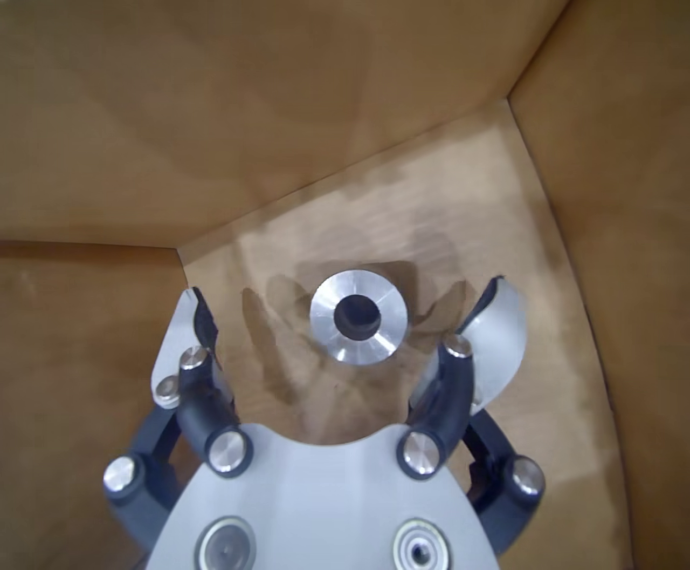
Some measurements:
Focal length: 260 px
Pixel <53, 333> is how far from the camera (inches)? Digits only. 3.7
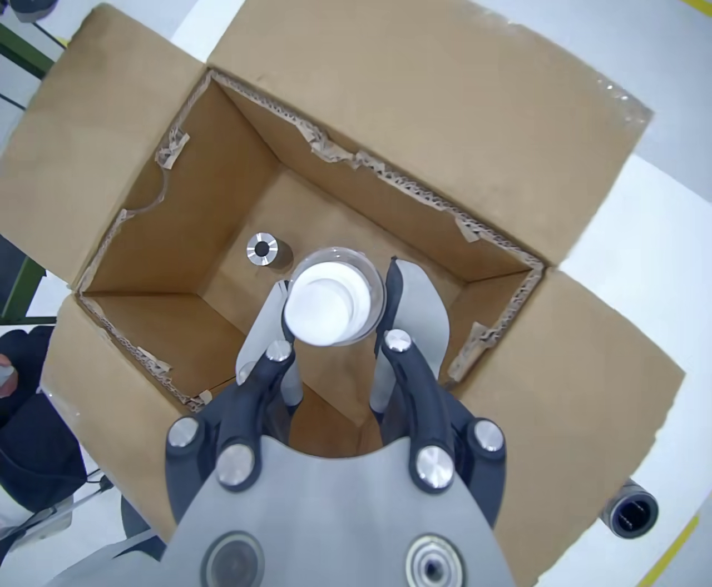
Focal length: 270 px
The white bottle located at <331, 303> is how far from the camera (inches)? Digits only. 3.5
